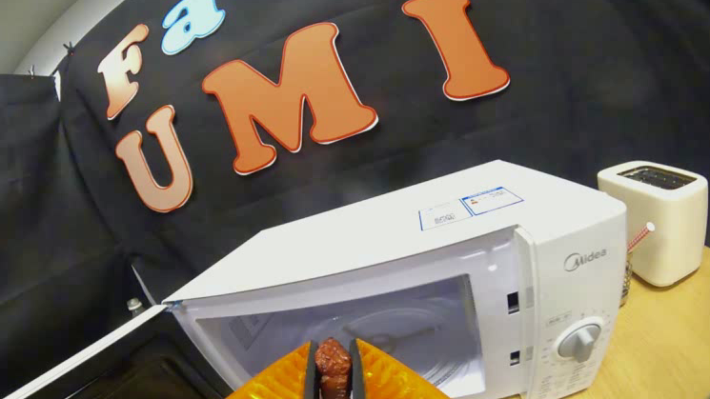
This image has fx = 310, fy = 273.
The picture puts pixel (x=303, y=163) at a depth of 26.7 inches.
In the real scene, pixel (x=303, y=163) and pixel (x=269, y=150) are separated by 3.6 inches, point to point.
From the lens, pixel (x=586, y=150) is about 21.8 inches away.
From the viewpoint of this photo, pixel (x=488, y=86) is 22.5 inches away.
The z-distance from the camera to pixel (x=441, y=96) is 23.4 inches.
